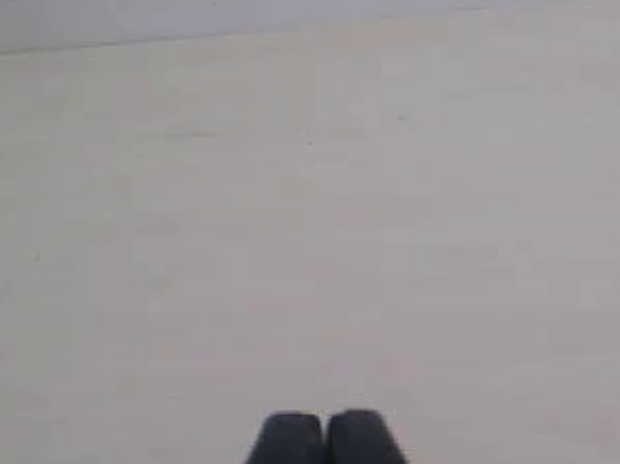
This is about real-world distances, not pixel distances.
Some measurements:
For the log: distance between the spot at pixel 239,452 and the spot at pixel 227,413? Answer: 0.021 meters.
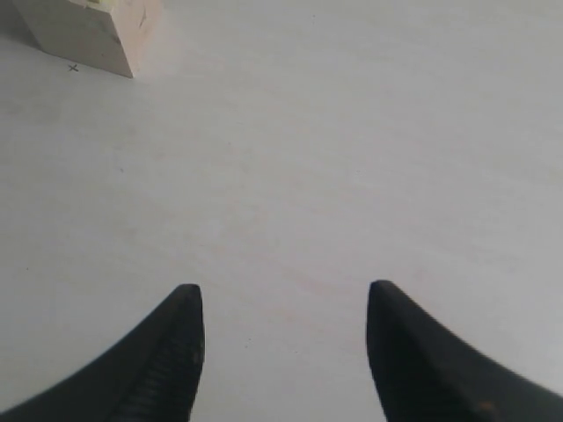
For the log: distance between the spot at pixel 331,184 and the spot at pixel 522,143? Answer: 0.187 meters.
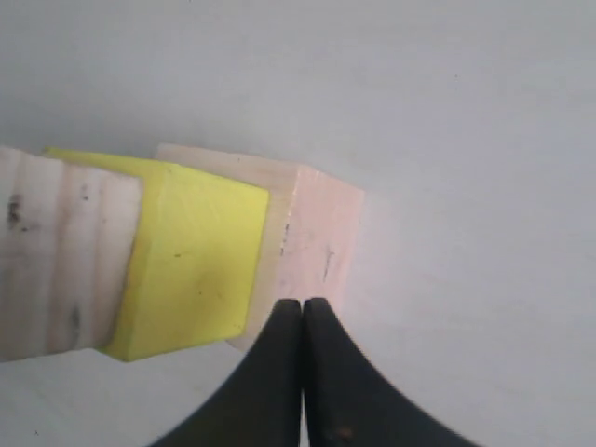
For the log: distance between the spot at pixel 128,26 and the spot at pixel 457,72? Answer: 0.258 meters.
